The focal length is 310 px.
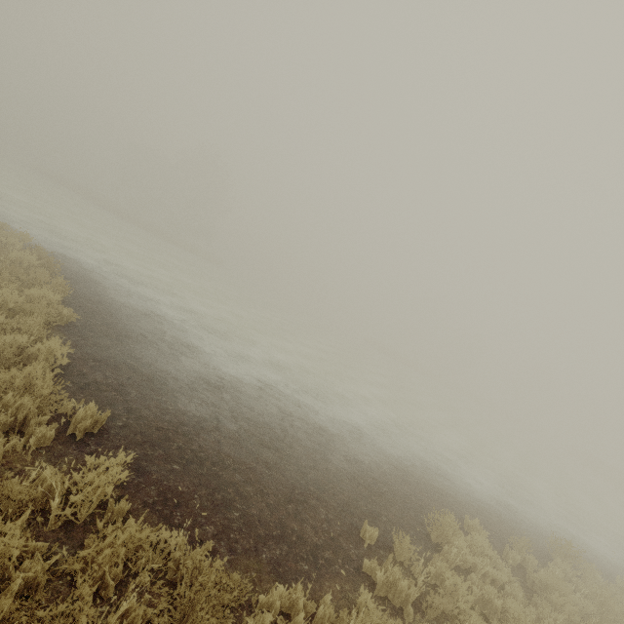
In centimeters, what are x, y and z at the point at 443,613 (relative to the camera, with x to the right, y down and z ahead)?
(208, 479, 495)

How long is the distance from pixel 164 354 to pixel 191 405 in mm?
2495

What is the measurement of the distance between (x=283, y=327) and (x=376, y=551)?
70.2ft

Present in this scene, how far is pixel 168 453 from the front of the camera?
5238mm

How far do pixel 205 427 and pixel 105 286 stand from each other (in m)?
8.58

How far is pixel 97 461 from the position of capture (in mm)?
3846

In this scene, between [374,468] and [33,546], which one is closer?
[33,546]

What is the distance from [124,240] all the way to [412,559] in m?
29.6

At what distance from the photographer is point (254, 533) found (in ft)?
15.1

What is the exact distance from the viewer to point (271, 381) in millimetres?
11352

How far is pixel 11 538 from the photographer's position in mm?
2619

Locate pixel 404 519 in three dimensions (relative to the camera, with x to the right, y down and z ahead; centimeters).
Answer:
(207, 466, 701)

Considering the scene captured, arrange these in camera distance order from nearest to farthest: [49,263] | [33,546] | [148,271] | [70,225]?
[33,546]
[49,263]
[148,271]
[70,225]

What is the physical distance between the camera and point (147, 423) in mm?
5699

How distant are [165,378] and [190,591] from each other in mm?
5186

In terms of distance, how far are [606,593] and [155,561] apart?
9666 millimetres

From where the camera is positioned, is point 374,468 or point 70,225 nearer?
point 374,468

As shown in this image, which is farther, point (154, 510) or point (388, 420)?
point (388, 420)

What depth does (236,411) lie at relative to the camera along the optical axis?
7.83m

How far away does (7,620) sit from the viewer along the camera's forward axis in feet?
7.77

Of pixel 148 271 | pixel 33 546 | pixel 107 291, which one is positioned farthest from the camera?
pixel 148 271
